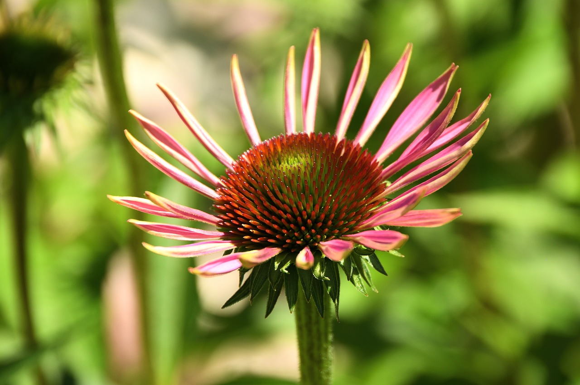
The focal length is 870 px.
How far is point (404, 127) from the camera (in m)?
0.169
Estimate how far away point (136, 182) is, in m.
0.215
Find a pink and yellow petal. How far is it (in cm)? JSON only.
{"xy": [379, 239], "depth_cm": 14.4}
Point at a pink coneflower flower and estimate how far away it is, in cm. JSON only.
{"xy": [310, 185], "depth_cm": 17.0}
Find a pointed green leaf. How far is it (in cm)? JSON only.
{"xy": [273, 293], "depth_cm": 15.1}
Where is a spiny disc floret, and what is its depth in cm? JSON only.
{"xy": [298, 192], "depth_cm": 16.9}
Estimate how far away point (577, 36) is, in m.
0.245
